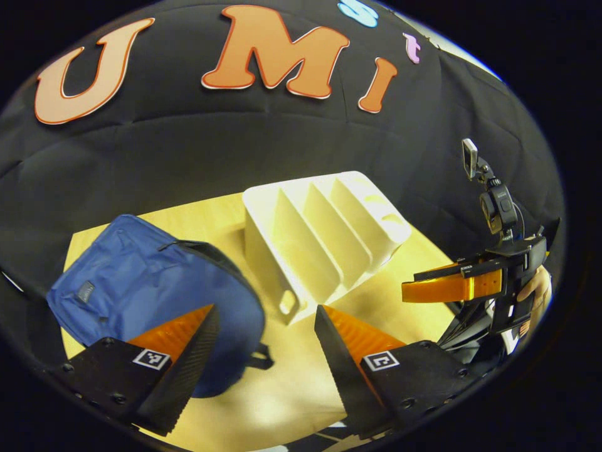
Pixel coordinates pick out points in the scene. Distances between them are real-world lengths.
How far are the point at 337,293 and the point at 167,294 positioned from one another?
35.8 cm

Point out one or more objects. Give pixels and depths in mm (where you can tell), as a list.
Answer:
- blue schoolbag (146,295): 244 mm
- cream bookshelf (322,242)
- wooden table (384,301): 454 mm

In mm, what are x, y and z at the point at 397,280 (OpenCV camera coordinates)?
(282, 171, 505)

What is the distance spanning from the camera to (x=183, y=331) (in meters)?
0.084

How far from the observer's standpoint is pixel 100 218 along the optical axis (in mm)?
370

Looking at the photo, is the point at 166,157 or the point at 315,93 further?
the point at 315,93

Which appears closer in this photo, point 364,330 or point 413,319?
point 364,330

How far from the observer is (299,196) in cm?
49.5

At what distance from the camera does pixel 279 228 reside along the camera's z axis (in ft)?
1.566

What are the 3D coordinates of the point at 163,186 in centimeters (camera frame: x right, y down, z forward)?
(-37.5, -13.1, 45.3)

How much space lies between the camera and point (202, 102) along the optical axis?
0.326 meters

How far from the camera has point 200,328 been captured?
9.3 centimetres

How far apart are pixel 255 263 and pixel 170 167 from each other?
1.181 ft

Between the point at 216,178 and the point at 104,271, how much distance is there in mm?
429

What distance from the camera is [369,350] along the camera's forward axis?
0.260 feet

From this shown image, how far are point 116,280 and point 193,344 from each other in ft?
1.037

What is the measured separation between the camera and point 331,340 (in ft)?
0.330

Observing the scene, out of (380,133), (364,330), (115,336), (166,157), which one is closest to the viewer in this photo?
(364,330)
